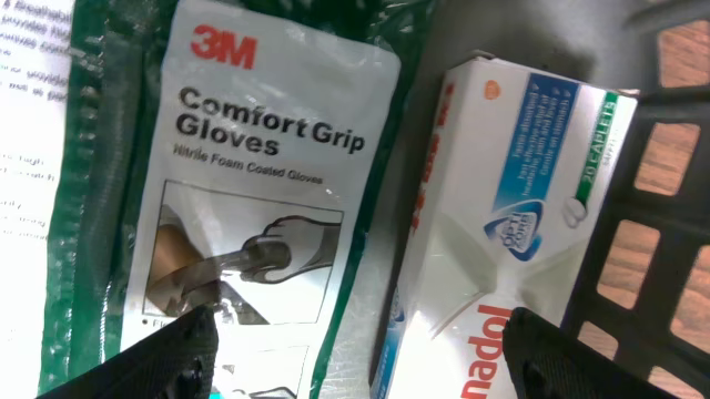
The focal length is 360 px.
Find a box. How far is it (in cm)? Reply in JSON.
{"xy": [530, 126], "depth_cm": 9.4}
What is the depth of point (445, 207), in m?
0.10
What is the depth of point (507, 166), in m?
0.10
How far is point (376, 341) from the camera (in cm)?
12.8
